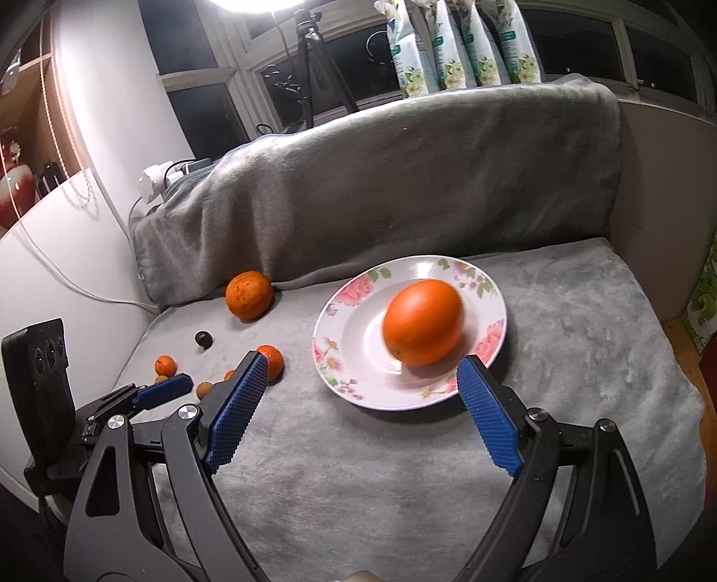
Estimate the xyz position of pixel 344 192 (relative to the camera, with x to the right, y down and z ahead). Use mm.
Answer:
(-18, -102, 302)

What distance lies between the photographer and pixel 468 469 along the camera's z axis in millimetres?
144

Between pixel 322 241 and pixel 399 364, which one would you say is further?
pixel 322 241

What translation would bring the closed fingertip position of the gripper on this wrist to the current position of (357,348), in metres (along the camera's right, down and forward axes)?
(-0.004, 0.027, 0.132)

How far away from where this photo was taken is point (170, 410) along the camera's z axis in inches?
10.81

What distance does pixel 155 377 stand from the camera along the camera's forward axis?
337 millimetres

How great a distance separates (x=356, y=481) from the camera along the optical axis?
164 mm

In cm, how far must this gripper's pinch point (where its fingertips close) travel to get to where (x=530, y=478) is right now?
9.4

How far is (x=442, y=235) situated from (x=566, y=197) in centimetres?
16.4

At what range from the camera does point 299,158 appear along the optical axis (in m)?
0.283

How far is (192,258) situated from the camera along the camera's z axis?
1.349 feet

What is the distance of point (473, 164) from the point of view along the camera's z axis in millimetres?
254

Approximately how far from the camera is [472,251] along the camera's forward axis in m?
0.320

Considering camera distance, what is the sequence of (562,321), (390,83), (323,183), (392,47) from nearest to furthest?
(562,321) → (323,183) → (392,47) → (390,83)

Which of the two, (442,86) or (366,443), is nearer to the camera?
(366,443)

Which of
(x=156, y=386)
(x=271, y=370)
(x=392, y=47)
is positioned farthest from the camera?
(x=392, y=47)

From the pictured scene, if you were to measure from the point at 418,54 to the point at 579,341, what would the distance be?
0.426 m

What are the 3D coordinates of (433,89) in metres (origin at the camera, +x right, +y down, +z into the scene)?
(0.115, -0.307, 0.349)

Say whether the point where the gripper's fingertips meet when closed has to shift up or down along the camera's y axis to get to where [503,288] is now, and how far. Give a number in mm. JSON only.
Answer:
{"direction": "up", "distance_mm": 30}

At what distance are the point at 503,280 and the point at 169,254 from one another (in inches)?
21.10

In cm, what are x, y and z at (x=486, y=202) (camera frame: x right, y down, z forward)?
(14.1, -9.0, 27.6)

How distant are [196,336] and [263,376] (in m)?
0.314

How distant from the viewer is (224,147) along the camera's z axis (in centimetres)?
88.7

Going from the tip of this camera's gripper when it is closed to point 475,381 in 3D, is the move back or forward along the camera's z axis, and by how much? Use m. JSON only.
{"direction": "back", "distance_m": 0.034}

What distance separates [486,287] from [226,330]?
0.350 metres

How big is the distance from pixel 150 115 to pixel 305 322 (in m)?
0.703

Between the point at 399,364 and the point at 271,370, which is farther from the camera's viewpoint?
the point at 271,370
